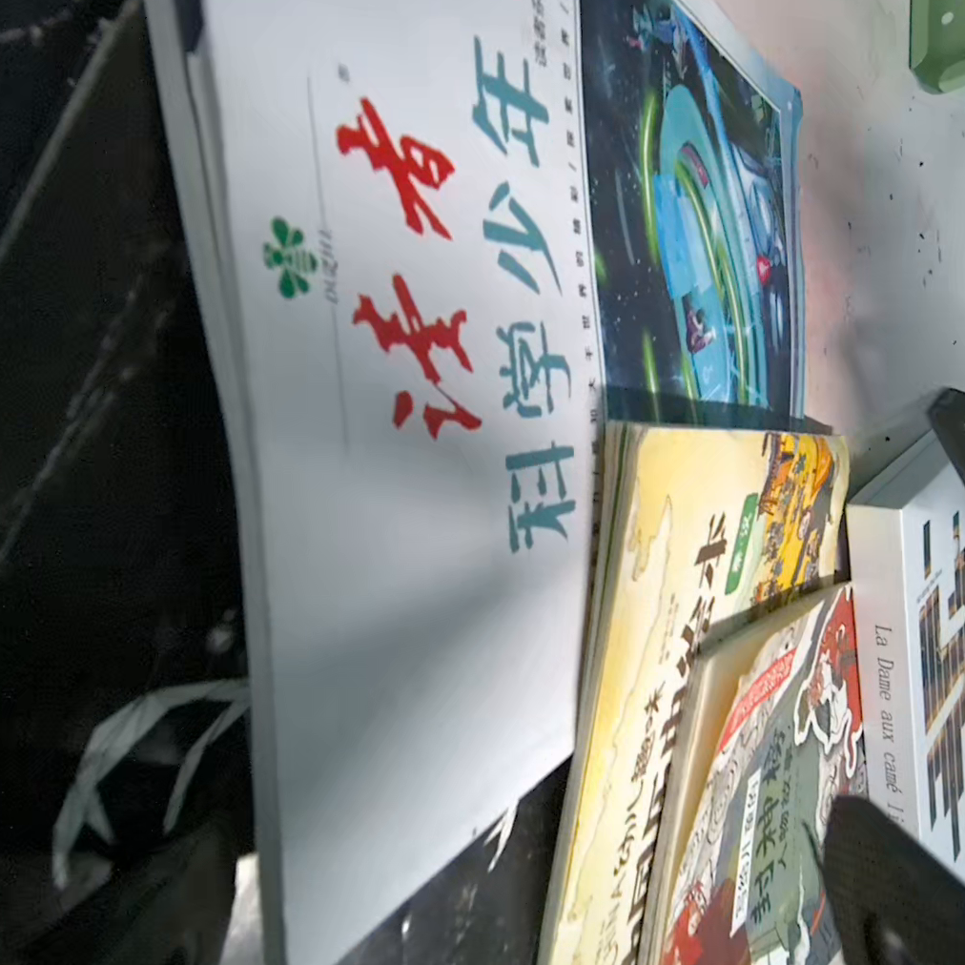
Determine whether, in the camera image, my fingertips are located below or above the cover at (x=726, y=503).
Below.

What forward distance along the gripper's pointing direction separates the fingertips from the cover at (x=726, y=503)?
9.5 centimeters.

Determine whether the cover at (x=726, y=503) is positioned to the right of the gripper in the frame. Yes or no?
Yes.

